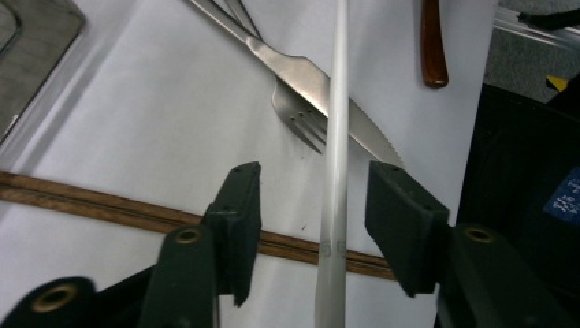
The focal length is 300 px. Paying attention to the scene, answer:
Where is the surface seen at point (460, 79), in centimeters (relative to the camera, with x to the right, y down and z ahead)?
(11.6, -5.7, 20.0)

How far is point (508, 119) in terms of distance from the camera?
274mm

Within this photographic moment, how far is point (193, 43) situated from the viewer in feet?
0.65

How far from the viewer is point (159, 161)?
0.17 m

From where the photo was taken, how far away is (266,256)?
0.16 m

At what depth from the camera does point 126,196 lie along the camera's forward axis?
0.550 ft

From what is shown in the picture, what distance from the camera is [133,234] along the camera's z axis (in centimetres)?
16.3

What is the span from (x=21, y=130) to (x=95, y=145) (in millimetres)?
44

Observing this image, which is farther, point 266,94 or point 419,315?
point 266,94

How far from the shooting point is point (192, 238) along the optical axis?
6.5 centimetres

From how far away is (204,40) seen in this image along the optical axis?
19.8 cm

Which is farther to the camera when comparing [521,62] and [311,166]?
[521,62]

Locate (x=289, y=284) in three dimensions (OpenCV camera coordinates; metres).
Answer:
(0.000, 0.065, 0.160)

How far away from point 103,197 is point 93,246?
0.088 ft

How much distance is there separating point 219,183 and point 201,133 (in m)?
0.03

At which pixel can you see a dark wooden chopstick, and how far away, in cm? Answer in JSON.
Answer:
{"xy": [103, 205], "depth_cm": 16.3}

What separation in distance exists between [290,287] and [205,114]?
0.11m

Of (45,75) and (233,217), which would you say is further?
(45,75)
